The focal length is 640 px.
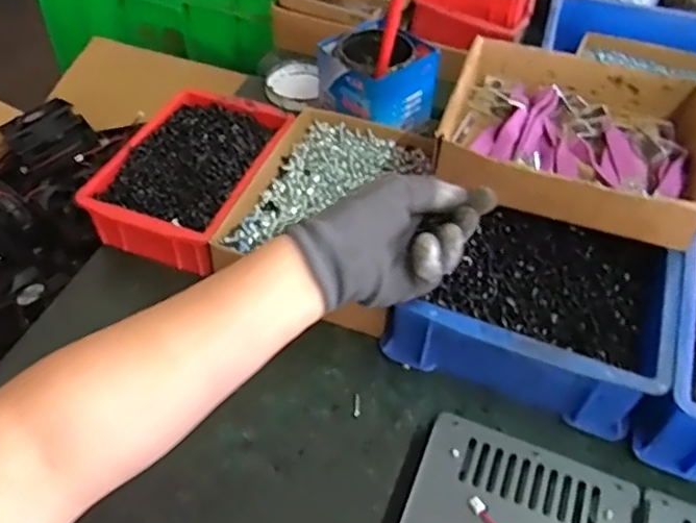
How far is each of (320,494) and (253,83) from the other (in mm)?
523

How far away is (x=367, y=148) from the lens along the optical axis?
0.644 metres

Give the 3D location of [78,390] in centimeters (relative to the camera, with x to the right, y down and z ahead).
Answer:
(-14.3, 6.8, 33.7)

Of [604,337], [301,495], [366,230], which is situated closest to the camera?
[366,230]

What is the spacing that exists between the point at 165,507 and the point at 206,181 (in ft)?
0.887

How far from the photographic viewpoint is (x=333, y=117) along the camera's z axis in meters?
0.661

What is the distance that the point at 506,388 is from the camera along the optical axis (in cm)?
50.3

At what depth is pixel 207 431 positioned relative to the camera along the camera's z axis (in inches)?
18.72

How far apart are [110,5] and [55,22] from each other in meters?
0.119

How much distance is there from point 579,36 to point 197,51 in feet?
1.908

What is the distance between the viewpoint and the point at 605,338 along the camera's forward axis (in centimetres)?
49.6

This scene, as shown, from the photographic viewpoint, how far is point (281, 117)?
2.112 feet

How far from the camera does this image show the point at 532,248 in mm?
552

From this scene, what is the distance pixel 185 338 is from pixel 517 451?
0.257 metres

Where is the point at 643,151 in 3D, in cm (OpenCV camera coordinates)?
(26.8, -10.0, 57.9)

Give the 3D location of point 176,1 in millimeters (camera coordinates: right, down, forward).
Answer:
(-256, -389, 948)

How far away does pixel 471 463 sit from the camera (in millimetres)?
459

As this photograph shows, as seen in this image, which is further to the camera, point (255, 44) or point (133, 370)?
point (255, 44)

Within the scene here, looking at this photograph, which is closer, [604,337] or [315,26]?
[604,337]

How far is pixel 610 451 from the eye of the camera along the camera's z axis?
481 millimetres

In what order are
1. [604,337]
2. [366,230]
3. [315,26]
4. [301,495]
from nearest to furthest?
[366,230] < [301,495] < [604,337] < [315,26]

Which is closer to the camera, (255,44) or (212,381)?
(212,381)

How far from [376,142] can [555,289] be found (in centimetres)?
23.3
